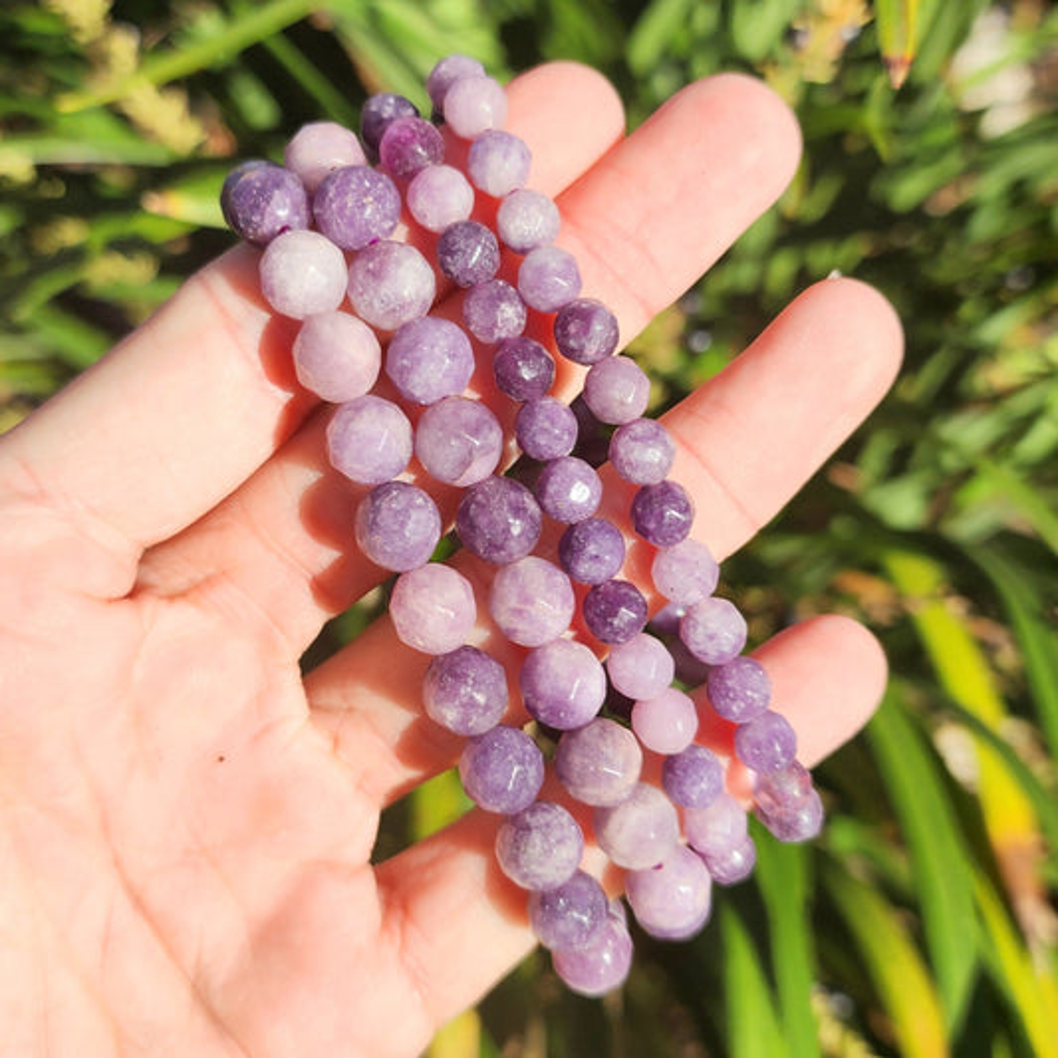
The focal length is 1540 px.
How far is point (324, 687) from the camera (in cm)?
14.9
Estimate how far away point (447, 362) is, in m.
0.140
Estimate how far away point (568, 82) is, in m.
0.158
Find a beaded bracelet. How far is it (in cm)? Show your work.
Location: (507, 517)
Endpoints: (364, 112), (689, 929)
Apparent size = sqrt((689 - 364)**2 + (929 - 112)**2) = 879 px
True size ~ 8.1 cm
Distance from the camera = focal length * true size / apparent size = 1540 * 8.1 / 879 = 14.2 cm
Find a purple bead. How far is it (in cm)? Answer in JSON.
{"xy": [356, 207], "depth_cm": 14.0}
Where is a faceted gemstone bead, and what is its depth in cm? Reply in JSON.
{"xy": [336, 356], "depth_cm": 13.6}
